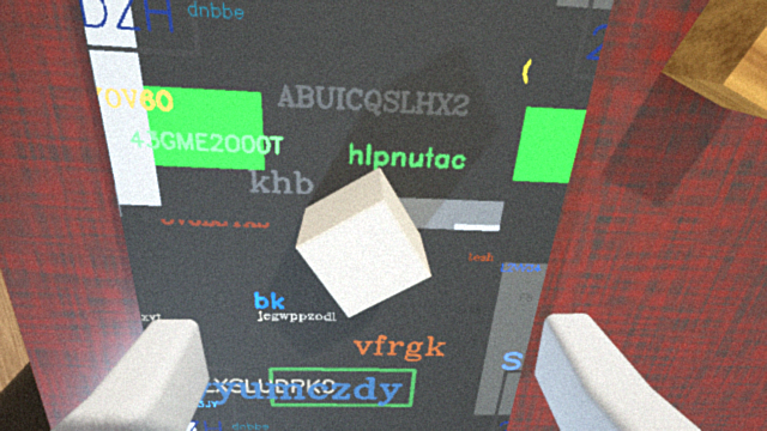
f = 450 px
In a straight line, how far is the block @ (x=726, y=55) from the fingertips?
(A) 160 millimetres (B) 82 millimetres
=> A
how much to nudge the hand left or right for the block @ (x=362, y=243)
Answer in millimeters.
=> 3 millimetres to the left
Would you say the book is less than 200 millimetres from the gripper's fingertips?
(A) No (B) Yes
=> B
the spot at (x=240, y=417) less than 310 millimetres from the end effector fingertips
(A) No (B) Yes
=> B
Would the hand remain short of the block @ (x=362, y=243) following a 70 millimetres forward move along its axis?
(A) No (B) Yes
=> A
How far apart are the jaw tips and the spot at (x=185, y=261)?
(A) 221 millimetres (B) 60 millimetres (C) 115 millimetres
=> C
